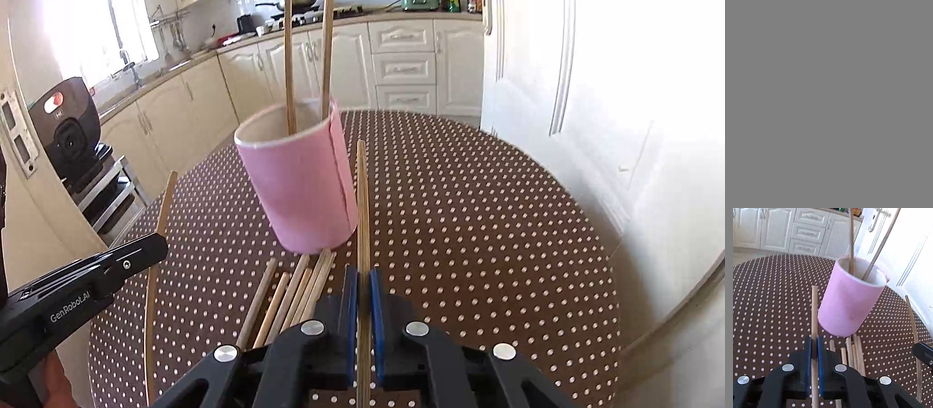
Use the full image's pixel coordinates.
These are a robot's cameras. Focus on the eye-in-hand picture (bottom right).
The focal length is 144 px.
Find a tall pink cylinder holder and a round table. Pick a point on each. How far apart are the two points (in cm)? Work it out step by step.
Tall pink cylinder holder: pixel (848, 302), depth ~ 19.7 cm
Round table: pixel (743, 323), depth ~ 20.4 cm
Gap in the image plane ~ 16.2 cm
Depth gap = 20.4 - 19.7 = 0.7 cm
Total distance = sqrt(gap in the image plane**2 + depth gap**2) = sqrt(16.2**2 + 0.7**2) = 16.2 cm
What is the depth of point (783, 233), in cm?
160.4
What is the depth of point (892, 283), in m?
0.584
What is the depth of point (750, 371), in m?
0.155
